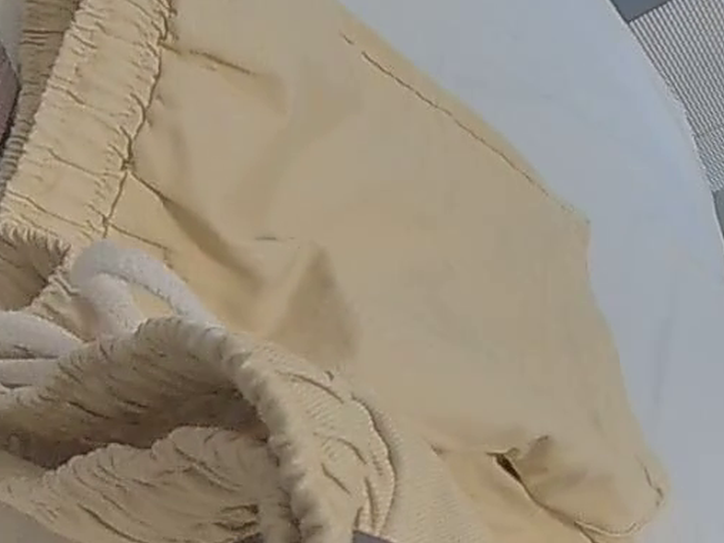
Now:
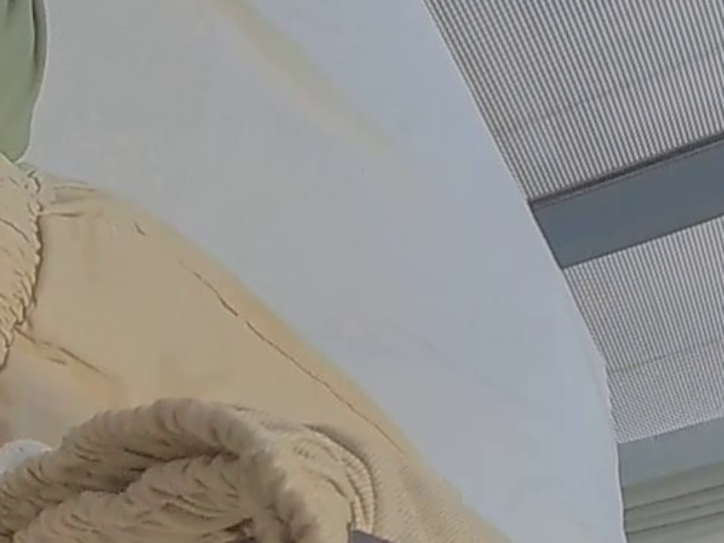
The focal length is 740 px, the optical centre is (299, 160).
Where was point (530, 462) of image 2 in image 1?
[634, 203]
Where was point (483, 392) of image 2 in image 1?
[579, 135]
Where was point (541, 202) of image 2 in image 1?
out of view
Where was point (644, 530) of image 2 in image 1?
out of view
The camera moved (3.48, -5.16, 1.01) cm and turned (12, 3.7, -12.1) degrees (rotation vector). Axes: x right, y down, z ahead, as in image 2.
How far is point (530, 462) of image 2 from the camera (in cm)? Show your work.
Match in image 1: (634, 203)
Lens distortion: too large to triangulate
Depth by eye ≈ 77.6 cm
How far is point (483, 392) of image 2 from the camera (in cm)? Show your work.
Match in image 1: (579, 135)
Lens distortion: too large to triangulate
Depth by eye ≈ 70.1 cm
